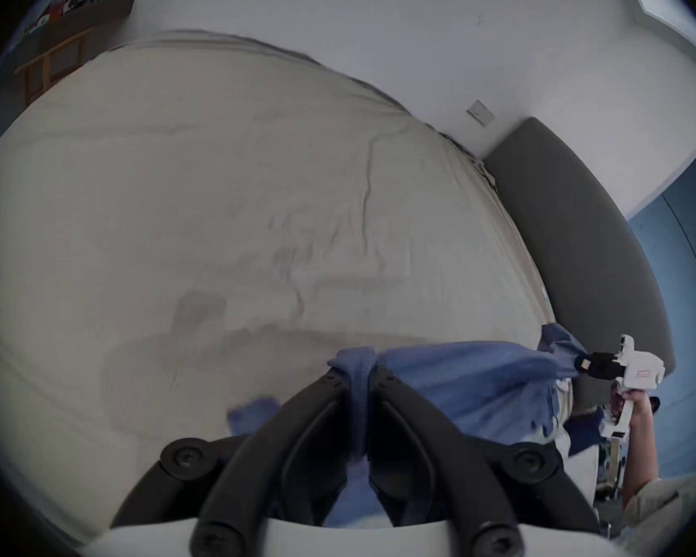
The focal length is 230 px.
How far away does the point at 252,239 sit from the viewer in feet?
0.89

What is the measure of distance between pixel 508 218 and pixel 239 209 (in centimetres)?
115.7

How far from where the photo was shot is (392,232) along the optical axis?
16.35 inches

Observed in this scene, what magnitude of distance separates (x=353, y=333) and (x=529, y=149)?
1.40 meters

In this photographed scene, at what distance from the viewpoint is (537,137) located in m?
0.84

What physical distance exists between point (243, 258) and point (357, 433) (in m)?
0.23

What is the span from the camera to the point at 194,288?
21.4 centimetres

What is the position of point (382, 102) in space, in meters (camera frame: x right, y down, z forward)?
(0.147, -0.794, 0.850)

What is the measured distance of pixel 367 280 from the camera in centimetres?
33.4

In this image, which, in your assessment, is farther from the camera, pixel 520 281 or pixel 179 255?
pixel 520 281

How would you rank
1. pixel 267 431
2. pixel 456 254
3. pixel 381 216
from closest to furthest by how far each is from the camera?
pixel 267 431 < pixel 381 216 < pixel 456 254

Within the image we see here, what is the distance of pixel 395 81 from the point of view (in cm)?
85.6

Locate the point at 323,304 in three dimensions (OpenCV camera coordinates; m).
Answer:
(-0.030, 0.032, 0.283)

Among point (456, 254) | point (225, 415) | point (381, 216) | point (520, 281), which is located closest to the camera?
point (225, 415)

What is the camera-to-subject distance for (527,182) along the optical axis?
920mm

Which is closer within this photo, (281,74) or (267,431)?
(267,431)

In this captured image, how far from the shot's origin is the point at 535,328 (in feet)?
1.90

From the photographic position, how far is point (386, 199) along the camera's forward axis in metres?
0.45

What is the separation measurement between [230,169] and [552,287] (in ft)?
3.89

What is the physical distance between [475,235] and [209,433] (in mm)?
723

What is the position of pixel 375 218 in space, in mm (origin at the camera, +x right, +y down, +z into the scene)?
(48, -107, 408)

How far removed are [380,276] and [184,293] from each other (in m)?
0.26

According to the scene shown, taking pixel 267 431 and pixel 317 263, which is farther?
pixel 317 263
